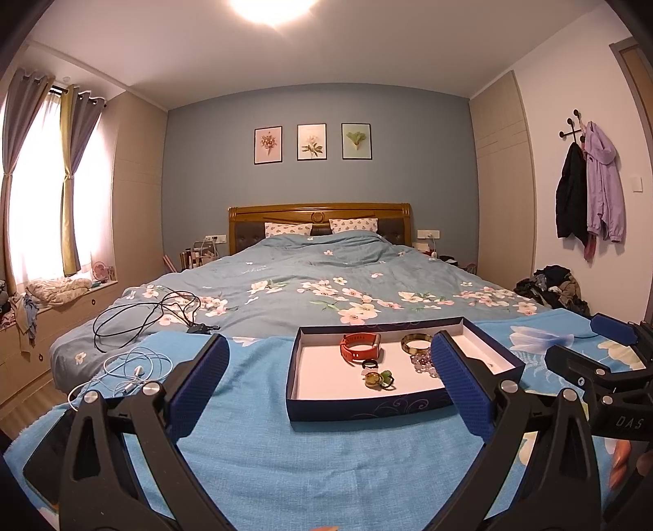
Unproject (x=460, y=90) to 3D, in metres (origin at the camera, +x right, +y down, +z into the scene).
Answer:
(1.456, -1.930, 2.020)

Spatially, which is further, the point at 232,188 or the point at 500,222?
the point at 232,188

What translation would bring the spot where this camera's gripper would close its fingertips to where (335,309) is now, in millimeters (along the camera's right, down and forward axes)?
(17, 91, 548)

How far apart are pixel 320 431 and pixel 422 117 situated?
286.8cm

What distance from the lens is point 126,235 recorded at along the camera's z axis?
1.86 meters

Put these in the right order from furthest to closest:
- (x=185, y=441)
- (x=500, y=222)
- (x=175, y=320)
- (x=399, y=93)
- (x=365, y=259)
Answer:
1. (x=399, y=93)
2. (x=500, y=222)
3. (x=365, y=259)
4. (x=175, y=320)
5. (x=185, y=441)

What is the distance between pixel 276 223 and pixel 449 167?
1903 millimetres

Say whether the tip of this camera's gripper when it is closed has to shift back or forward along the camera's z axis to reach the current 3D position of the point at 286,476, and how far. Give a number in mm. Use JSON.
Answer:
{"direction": "forward", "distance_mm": 22}

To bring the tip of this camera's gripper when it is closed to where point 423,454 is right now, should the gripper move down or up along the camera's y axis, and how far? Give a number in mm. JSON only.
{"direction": "down", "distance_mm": 141}

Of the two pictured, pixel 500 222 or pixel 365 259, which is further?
pixel 500 222

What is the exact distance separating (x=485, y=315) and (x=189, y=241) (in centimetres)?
277.9

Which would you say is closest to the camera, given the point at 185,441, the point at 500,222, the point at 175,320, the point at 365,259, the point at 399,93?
the point at 185,441

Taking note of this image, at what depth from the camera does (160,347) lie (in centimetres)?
34.7

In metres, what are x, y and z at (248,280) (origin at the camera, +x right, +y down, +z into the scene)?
(-0.362, 0.074, 1.085)

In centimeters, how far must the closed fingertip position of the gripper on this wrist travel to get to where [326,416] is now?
15.5

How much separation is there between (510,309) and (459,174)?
2.15 metres

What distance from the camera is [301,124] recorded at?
2286 millimetres

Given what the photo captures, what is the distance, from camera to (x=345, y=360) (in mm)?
348

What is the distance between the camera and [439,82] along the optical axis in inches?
77.28

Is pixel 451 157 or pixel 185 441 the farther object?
pixel 451 157

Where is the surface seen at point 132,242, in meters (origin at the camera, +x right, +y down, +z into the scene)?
(-1.984, -0.208, 1.955)

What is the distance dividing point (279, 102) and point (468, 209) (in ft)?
7.70

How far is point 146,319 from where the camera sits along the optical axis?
0.63 meters

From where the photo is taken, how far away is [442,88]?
6.844 feet

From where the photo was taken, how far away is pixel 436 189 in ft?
7.83

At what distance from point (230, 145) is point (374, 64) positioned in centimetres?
169.1

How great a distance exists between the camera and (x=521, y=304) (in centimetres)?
72.1
